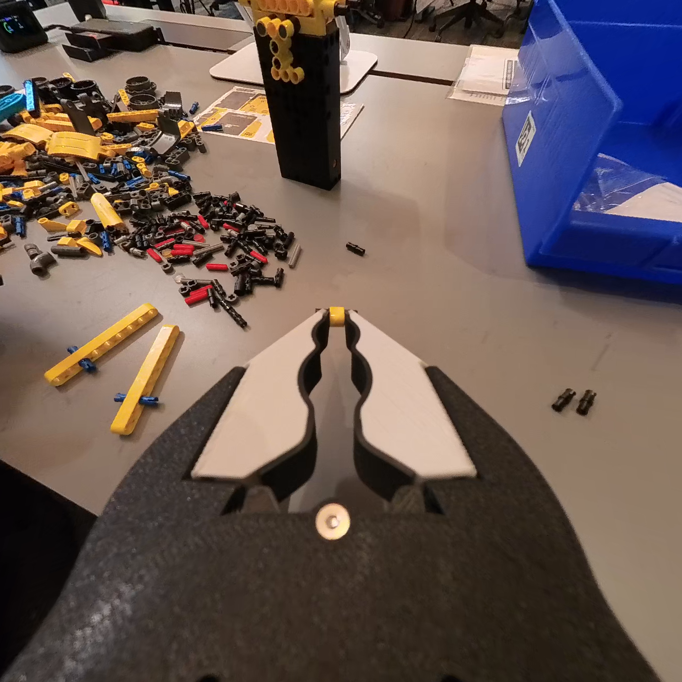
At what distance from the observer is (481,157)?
11.96 inches

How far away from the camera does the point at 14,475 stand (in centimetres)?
20.0

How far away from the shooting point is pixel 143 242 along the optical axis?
0.235 m

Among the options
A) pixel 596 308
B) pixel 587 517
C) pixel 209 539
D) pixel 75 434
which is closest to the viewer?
pixel 209 539

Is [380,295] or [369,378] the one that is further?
[380,295]

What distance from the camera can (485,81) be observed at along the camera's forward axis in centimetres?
40.4

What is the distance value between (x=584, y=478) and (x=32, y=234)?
17.08 inches

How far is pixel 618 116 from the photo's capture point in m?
0.137

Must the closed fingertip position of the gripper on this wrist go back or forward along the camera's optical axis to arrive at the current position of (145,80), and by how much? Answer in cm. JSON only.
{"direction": "forward", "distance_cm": 23.9}

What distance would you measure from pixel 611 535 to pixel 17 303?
15.22 inches

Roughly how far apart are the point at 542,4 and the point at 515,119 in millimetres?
82

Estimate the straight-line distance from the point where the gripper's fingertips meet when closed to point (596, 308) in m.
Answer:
0.186

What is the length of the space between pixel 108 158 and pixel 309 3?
252 millimetres

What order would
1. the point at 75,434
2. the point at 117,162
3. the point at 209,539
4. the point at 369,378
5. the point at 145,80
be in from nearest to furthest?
the point at 209,539 → the point at 369,378 → the point at 75,434 → the point at 117,162 → the point at 145,80

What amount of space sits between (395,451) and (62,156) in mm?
433

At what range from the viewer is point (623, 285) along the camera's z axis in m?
0.211

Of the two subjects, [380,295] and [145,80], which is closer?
[380,295]

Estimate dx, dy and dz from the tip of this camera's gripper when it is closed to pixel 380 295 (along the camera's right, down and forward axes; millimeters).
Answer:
(29, -19, 57)

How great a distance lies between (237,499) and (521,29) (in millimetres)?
4307

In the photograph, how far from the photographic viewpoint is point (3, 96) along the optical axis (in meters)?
0.365

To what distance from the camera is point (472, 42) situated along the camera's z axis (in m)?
2.549

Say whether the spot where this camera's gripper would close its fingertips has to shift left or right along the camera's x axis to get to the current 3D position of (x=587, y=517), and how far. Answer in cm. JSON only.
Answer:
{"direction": "right", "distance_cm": 11.8}

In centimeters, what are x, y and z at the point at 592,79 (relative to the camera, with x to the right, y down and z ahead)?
(13.9, -14.5, 15.8)

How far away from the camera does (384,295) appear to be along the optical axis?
8.25 inches

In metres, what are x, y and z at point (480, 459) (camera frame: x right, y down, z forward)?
(0.033, 0.028, 0.067)

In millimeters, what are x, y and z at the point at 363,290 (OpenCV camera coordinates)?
(17, -37, 212)
